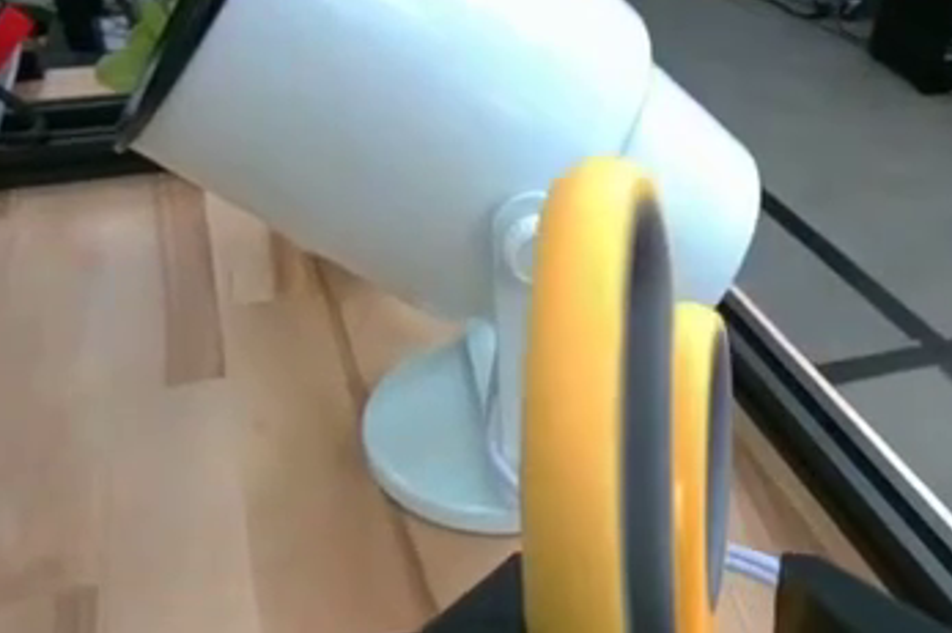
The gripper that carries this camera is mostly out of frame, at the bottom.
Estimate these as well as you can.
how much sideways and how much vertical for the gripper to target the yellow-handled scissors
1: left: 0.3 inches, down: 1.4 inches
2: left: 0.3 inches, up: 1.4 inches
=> 2
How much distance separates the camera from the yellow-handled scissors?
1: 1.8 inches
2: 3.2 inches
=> 2
